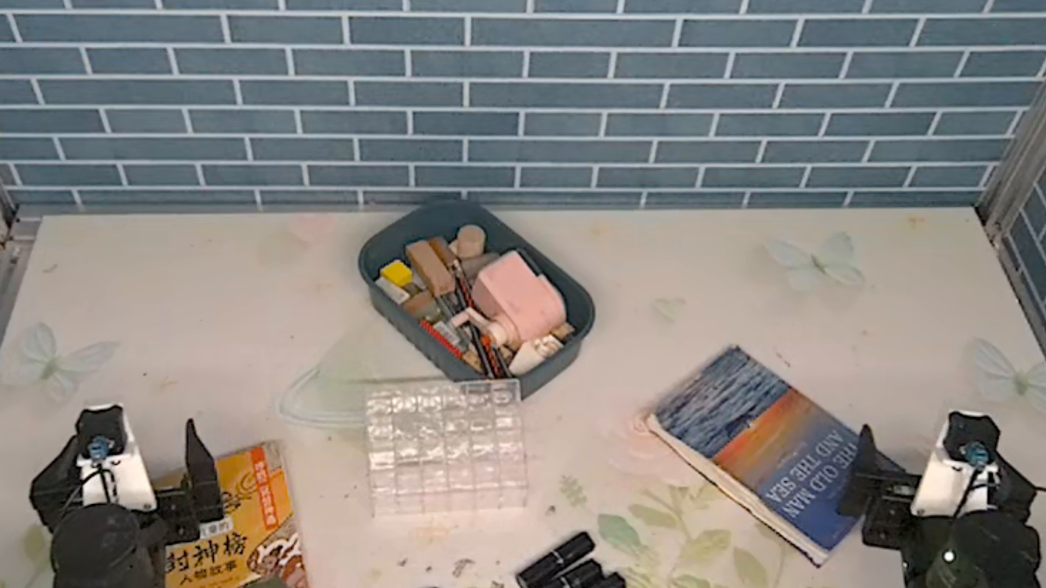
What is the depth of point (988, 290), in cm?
119.0
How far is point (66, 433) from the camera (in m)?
1.056
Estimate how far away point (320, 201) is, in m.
1.272
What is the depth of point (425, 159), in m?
1.217
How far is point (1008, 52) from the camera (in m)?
1.109
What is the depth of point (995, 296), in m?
1.179
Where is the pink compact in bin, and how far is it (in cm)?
(508, 290), 106.8 cm
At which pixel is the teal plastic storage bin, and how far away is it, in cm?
(463, 284), 111.9 cm
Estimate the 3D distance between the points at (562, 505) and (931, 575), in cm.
34.1
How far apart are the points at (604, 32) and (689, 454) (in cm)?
43.5
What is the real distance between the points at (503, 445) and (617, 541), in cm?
13.9
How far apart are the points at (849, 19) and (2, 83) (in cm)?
89.3
